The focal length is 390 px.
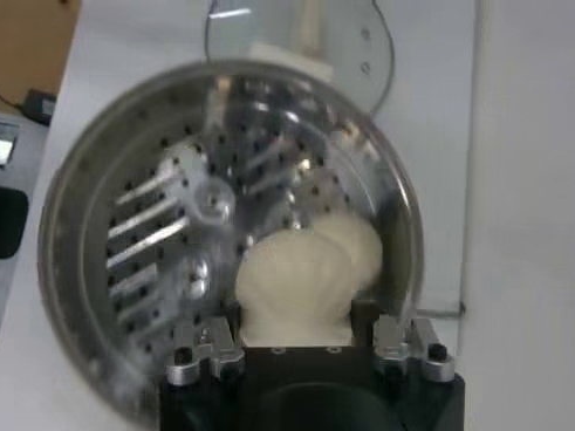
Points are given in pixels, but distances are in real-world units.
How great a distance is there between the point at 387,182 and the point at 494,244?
29.3 cm

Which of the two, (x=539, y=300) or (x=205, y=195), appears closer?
(x=205, y=195)

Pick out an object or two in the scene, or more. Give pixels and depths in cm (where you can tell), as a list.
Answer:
- tray [212, 202]: 36.6 cm
- held bun [298, 289]

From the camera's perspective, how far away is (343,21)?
588 mm

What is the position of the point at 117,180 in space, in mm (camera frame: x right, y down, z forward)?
(-157, -32, 354)

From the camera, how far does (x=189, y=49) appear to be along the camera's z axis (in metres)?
0.543

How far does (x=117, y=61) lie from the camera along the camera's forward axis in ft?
1.721

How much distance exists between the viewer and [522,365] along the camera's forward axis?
521 millimetres

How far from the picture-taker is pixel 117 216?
34.9 centimetres

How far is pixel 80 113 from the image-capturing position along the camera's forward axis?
0.506 meters

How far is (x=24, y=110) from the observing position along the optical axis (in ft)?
3.824

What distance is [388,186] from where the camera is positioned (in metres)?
0.342

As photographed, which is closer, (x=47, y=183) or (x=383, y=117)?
(x=47, y=183)

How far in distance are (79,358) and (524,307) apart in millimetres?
548

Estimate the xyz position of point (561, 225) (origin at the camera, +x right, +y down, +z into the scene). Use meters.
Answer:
(0.399, 0.015, 0.565)

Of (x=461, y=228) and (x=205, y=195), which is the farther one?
(x=461, y=228)

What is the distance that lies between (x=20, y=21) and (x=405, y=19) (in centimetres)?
127.5

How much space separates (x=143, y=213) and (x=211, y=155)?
3.34 inches
